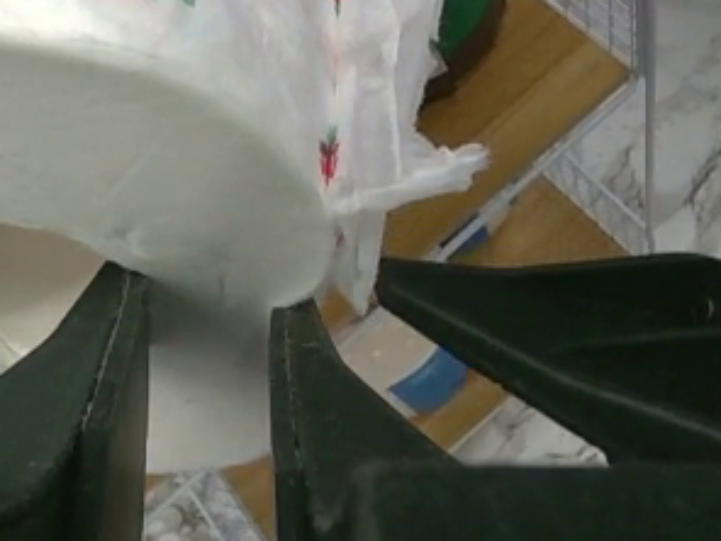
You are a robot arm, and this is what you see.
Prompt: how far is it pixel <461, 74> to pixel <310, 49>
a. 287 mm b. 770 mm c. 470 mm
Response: a. 287 mm

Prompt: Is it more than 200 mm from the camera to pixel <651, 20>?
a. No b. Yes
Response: b. Yes

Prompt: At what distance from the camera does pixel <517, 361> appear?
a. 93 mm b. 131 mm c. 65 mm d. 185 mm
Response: d. 185 mm

